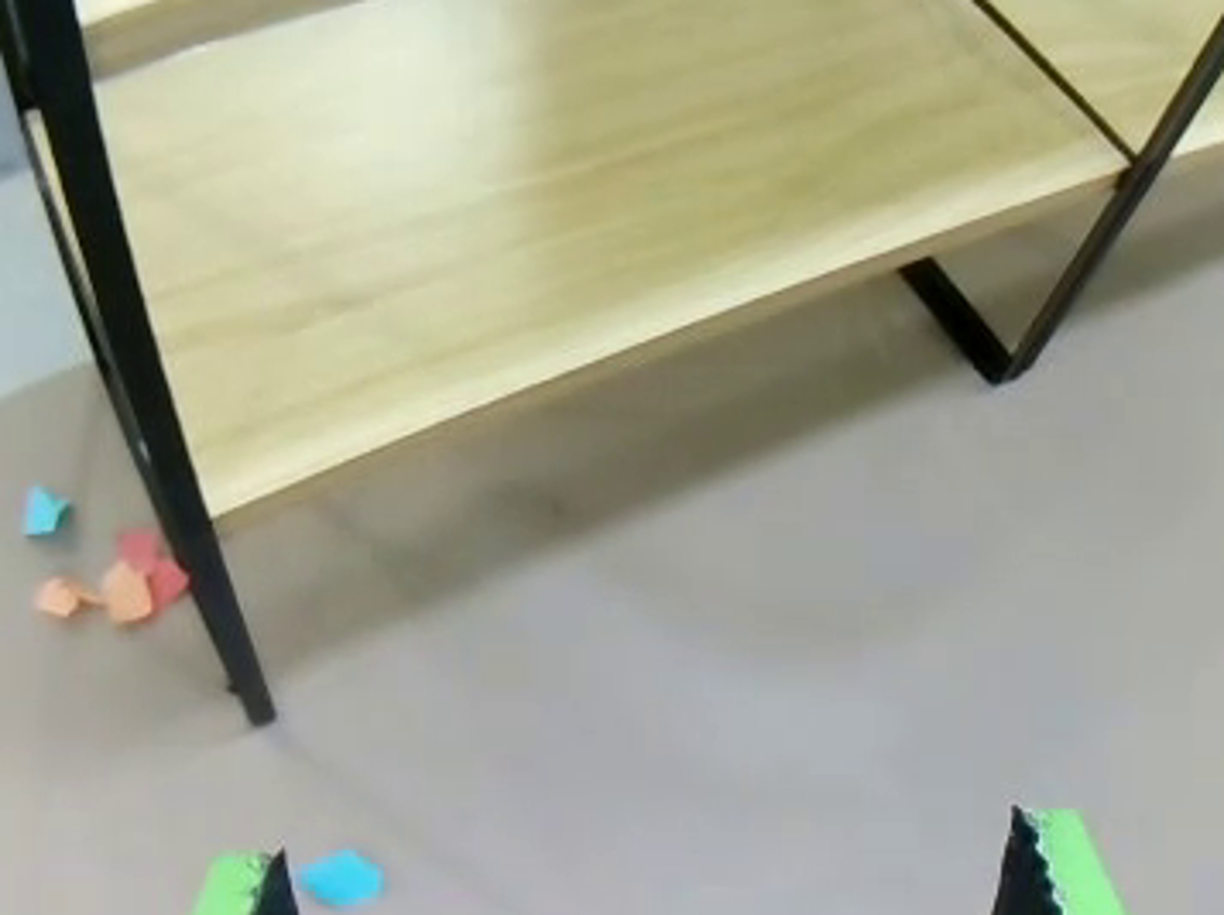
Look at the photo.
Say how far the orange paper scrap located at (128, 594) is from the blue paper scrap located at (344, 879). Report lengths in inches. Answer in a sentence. The distance from the orange paper scrap located at (128, 594) to the blue paper scrap located at (344, 879) is 6.1 inches.
